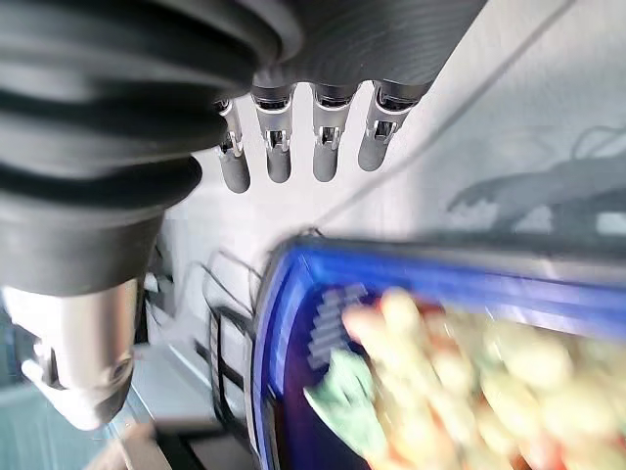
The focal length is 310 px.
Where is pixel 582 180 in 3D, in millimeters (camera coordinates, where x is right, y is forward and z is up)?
(376, 398, 86)

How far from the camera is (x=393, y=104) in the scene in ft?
0.422

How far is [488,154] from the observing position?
0.485 metres

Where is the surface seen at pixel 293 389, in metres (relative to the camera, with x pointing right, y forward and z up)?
(-0.001, 0.318, -0.147)

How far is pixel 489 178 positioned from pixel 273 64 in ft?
1.696

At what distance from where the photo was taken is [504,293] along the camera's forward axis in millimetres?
173

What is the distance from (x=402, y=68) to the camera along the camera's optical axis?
9.1 centimetres

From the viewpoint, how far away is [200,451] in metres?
0.395

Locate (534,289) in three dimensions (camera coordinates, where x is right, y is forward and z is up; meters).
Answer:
(0.128, 0.163, -0.023)

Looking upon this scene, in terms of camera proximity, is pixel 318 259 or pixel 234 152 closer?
pixel 234 152

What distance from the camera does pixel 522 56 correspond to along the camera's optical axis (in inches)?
17.57

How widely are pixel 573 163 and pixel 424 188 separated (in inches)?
8.00

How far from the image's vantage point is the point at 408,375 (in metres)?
0.219

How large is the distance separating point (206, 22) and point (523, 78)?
0.569 metres

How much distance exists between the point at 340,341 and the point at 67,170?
1.042ft

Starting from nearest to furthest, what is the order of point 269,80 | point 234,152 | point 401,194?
point 269,80 < point 234,152 < point 401,194

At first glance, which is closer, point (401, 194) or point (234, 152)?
point (234, 152)

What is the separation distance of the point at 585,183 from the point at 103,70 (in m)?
0.539

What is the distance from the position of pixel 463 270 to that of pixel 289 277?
141 millimetres

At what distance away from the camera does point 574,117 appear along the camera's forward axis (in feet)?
1.339

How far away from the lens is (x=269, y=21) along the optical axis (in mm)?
57

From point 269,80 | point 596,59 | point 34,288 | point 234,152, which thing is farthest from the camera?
point 596,59

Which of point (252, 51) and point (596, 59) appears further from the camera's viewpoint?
point (596, 59)
